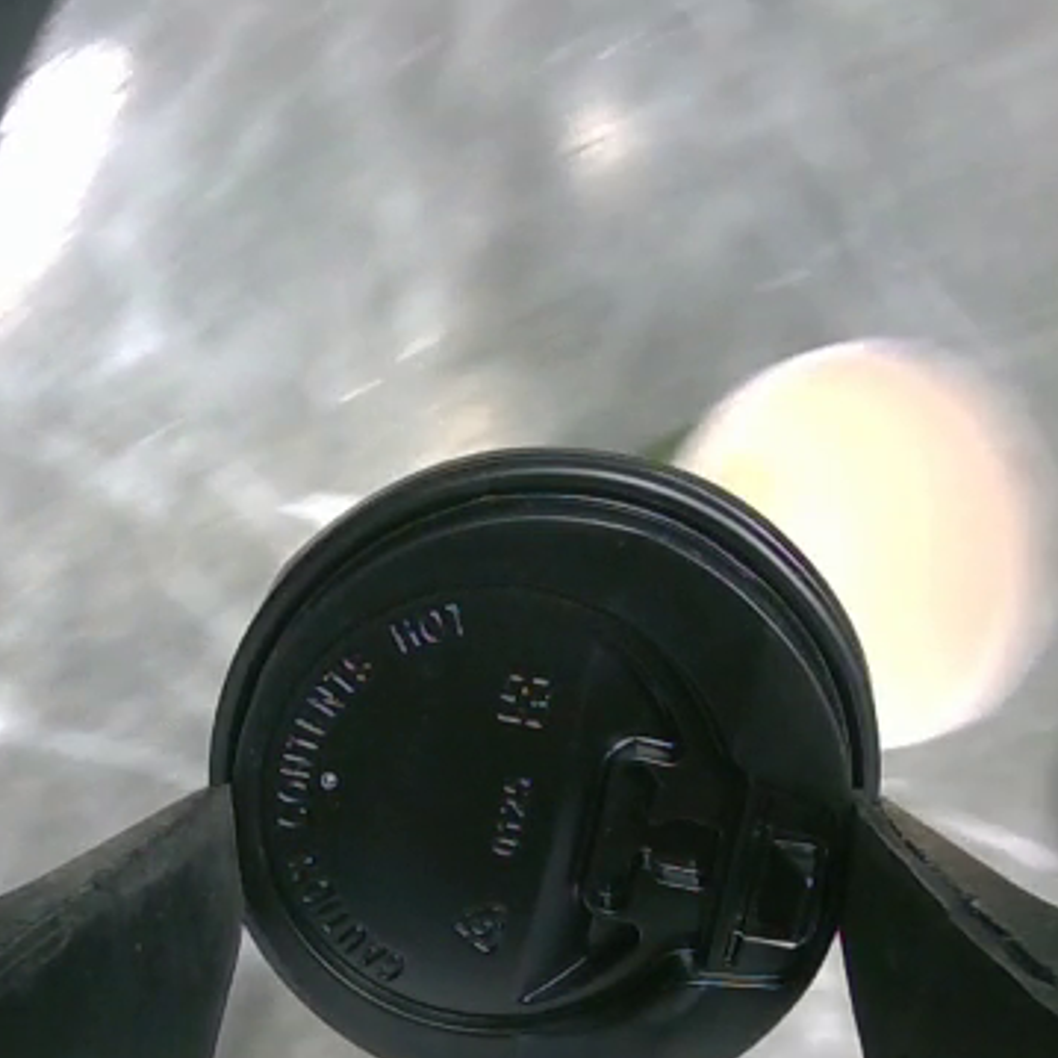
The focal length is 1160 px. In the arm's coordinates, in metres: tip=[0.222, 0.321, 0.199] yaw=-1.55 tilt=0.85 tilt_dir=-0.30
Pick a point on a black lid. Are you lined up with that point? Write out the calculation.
Black lid: pixel (499, 714)
Where the gripper would land if it went straight down: (538, 821)
Offset right in the image ~ -0.006 m
Offset up in the image ~ 0.014 m
Image right, in the arm's axes = (cos(yaw), sin(yaw)) = (cos(-1.55), sin(-1.55)) = (0.021, -1.000)
Image up, in the arm's axes = (-sin(yaw), cos(yaw)) = (1.000, 0.021)
Move = offset right * image right + offset up * image up = -0.006 * (0.021, -1.000) + 0.014 * (1.000, 0.021) = (0.014, 0.006) m
Target = tip + move = (0.222, 0.321) + (0.014, 0.006) = (0.236, 0.327) m
Length of the move = sqrt(0.014**2 + 0.006**2) = 0.015 m
Lined up (within 0.02 m)? 0.015 < 0.02, so yes
